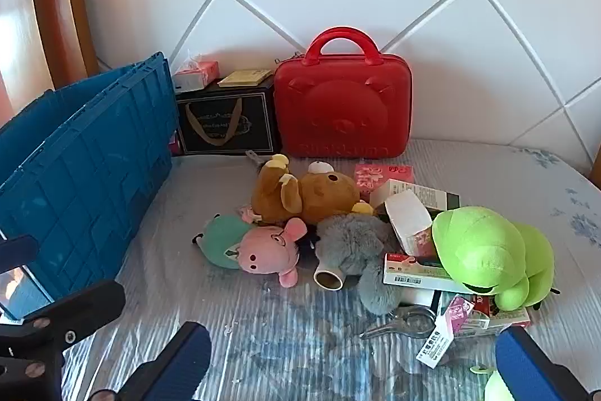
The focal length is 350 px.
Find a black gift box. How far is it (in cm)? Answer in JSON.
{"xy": [227, 122], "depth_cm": 77.6}
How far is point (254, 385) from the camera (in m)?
0.413
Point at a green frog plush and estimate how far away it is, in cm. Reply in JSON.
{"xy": [492, 252], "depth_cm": 36.8}
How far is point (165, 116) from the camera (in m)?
0.672
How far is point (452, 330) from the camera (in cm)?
41.8
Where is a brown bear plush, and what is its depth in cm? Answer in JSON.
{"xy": [306, 190], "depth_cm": 52.2}
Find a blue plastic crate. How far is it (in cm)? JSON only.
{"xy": [87, 179], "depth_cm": 40.6}
